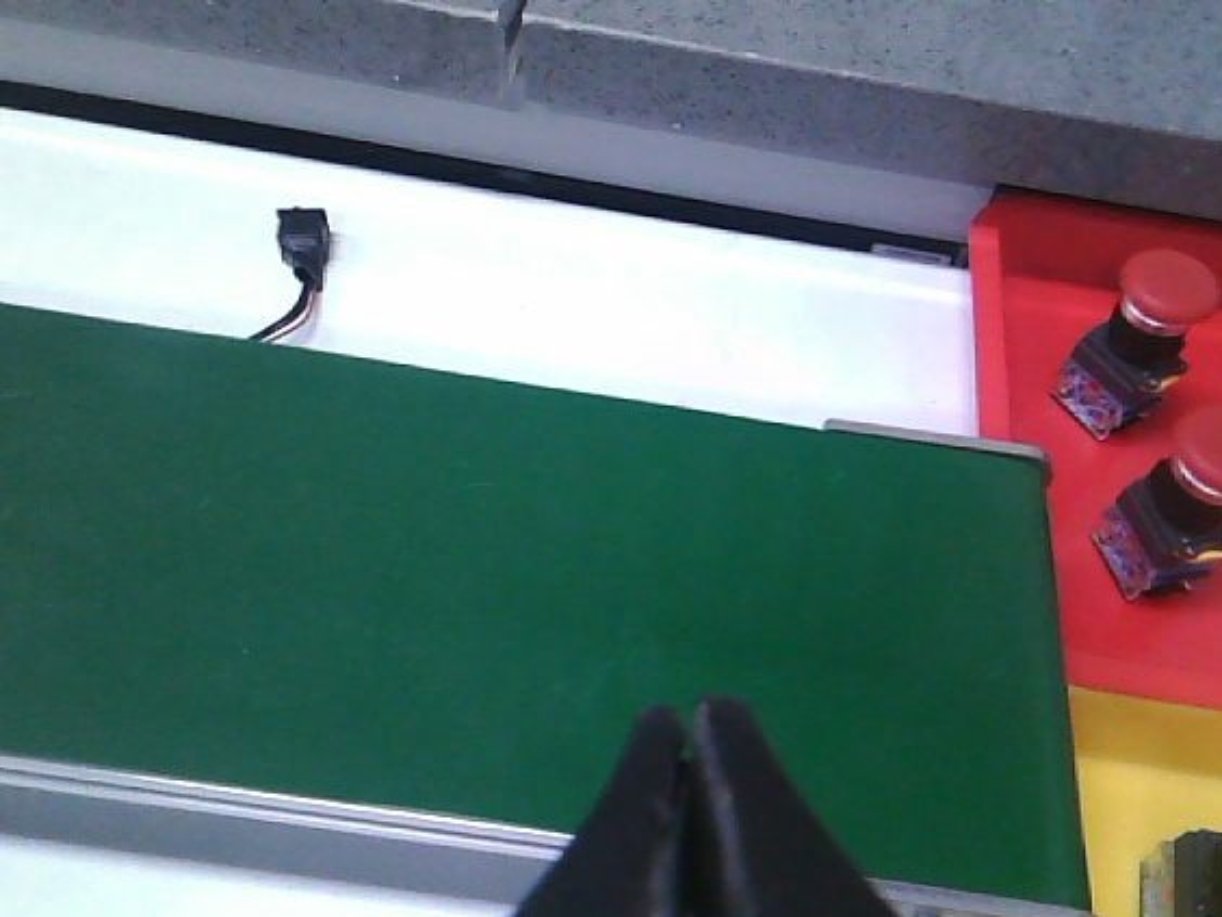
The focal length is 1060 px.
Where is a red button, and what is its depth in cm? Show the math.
Position in the image: (1166, 282)
Opposite edges: (1121, 288), (1218, 288)
Span in pixels = 1218 − 1121 = 97 px
Real span ≈ 3.6 cm
Distance from the camera = focal length × real span ÷ span in pixels = 1060 × 3.6 ÷ 97 = 39.3 cm
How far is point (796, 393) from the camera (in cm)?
46.3
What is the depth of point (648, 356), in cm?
46.8
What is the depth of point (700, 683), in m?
0.30
